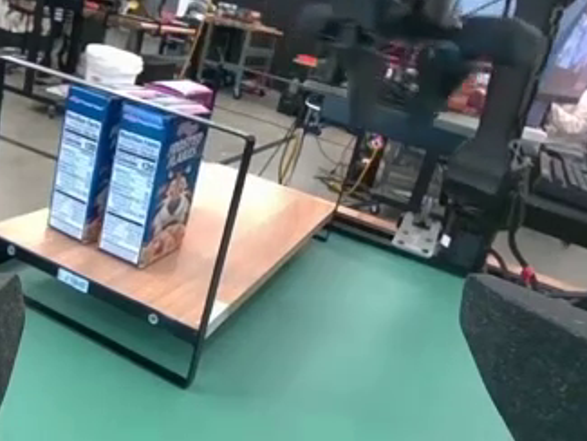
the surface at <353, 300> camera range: 60.4cm
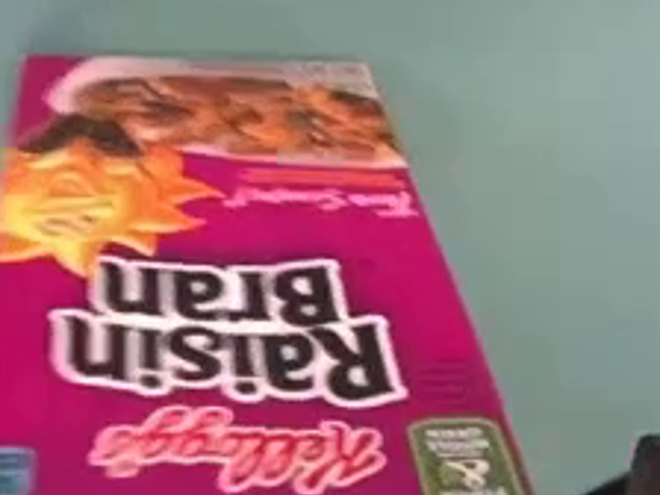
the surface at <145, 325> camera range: 11.6cm
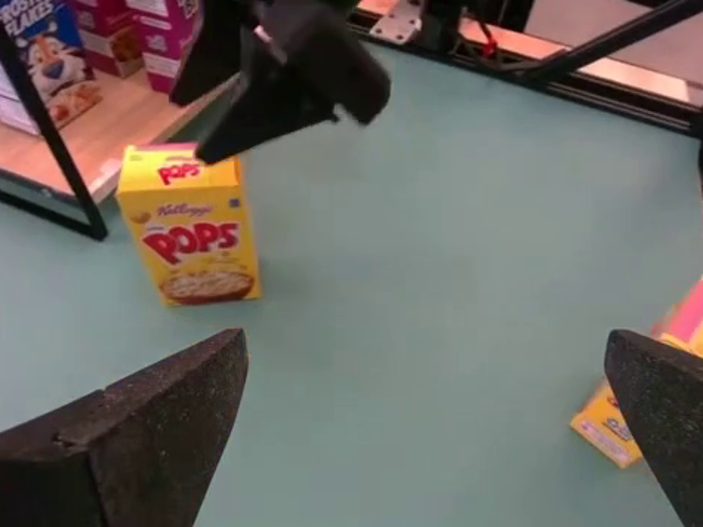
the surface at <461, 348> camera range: 37.0cm
